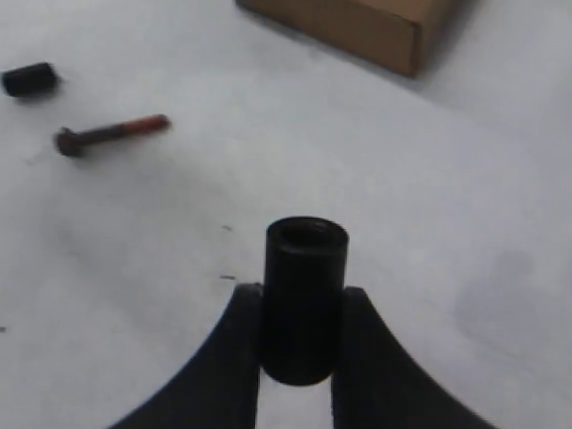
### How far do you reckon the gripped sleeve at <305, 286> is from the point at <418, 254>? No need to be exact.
approximately 19 cm

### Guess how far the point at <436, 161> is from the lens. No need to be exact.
approximately 30 cm

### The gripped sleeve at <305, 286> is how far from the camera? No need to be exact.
approximately 10 cm

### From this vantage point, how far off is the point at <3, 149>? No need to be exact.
approximately 34 cm

